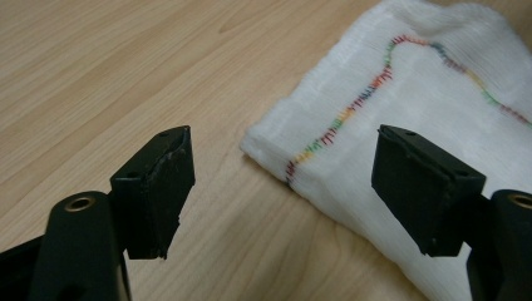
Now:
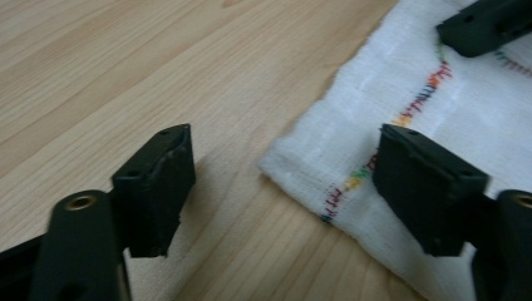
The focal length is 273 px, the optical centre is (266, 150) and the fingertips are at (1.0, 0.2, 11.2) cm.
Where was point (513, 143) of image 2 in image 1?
[435, 130]
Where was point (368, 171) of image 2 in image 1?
[320, 144]
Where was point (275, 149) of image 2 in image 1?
[248, 134]
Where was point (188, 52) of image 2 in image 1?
[193, 68]
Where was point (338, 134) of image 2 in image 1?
[294, 119]
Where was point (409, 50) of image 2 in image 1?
[359, 59]
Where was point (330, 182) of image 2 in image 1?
[285, 155]
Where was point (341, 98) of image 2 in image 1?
[302, 95]
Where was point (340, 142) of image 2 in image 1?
[296, 124]
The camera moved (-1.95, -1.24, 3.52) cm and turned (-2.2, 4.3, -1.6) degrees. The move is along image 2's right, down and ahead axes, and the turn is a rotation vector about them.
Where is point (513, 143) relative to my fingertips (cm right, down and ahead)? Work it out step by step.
In image 1: (435, 130)
Lens distortion: small
Corrected for the turn = (435, 130) rotated by (2.2, -4.3, 1.6) degrees = (409, 125)
Disparity in x = 409 - 513 = -104 px
Pixels from centre = 409 - 266 = 143 px
Depth = (focal length · move right - pixels from centre · move ahead) / disparity = (273 · (-1.95) - 143 · 3.52) / (-104) = (-532.35 - 503.36) / (-104) = -1035.71 / (-104) = 10.0 cm
Right of the camera ≈ 9.2 cm
Down from the camera ≈ -0.3 cm
Offset = (right, down, depth) - fingertips = (9.2, -0.3, 10.0) - (1.0, 0.2, 11.2) = (8.2, -0.5, -1.2) cm
Is that point where the fingertips would close? no
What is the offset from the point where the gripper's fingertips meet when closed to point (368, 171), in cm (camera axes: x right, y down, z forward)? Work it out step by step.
In image 1: (320, 144)
Lens distortion: small
Corrected for the turn = (320, 144) rotated by (2.2, -4.3, 1.6) degrees = (299, 135)
Disparity in x = 299 - 368 = -69 px
Pixels from centre = 299 - 266 = 33 px
Depth = (focal length · move right - pixels from centre · move ahead) / disparity = (273 · (-1.95) - 33 · 3.52) / (-69) = (-532.35 - 116.16) / (-69) = -648.51 / (-69) = 9.4 cm
Right of the camera = (x - centre x) · depth / focal length = (368 - 266) · 9.4 / 273 = 3.5 cm
Down from the camera = (y - centre y) · depth / focal length = (171 - 150) · 9.4 / 273 = 0.7 cm
Offset = (right, down, depth) - fingertips = (3.5, 0.7, 9.4) - (1.0, 0.2, 11.2) = (2.5, 0.5, -1.8) cm
Is that point where the fingertips would close? maybe
